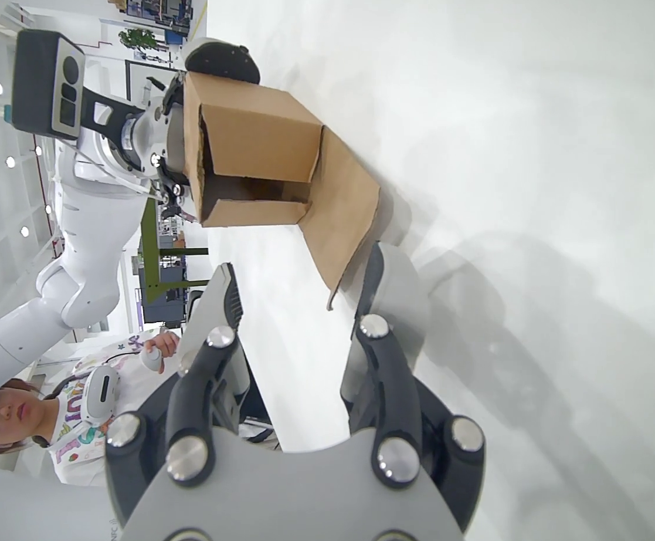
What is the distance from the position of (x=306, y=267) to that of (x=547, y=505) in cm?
19.0

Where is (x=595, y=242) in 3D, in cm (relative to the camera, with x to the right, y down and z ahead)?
(7.3, -0.8, 7.5)

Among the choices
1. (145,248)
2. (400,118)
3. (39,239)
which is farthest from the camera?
(39,239)

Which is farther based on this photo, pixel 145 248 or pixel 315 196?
pixel 145 248

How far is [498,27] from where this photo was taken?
0.090m

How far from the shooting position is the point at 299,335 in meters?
0.260

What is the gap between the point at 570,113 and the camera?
0.077 m

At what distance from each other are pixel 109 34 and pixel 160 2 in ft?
4.081

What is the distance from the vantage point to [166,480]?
52 millimetres

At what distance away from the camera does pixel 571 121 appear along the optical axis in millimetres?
77

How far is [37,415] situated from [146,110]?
0.880m

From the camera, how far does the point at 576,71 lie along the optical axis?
2.89 inches

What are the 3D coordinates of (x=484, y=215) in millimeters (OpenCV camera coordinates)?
(56, -20, 102)

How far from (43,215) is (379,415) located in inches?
302.48

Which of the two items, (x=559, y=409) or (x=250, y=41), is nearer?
(x=559, y=409)

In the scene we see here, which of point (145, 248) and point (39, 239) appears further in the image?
point (39, 239)

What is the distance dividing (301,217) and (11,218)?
719.1 cm

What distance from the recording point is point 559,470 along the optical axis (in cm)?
8.5

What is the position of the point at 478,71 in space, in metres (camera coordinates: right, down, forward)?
(0.055, -0.072, 0.098)

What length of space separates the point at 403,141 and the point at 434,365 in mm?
105

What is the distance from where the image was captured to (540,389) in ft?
0.294

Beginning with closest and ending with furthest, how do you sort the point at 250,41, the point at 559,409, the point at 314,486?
the point at 314,486 → the point at 559,409 → the point at 250,41

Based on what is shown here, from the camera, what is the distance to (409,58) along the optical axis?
12.4 centimetres
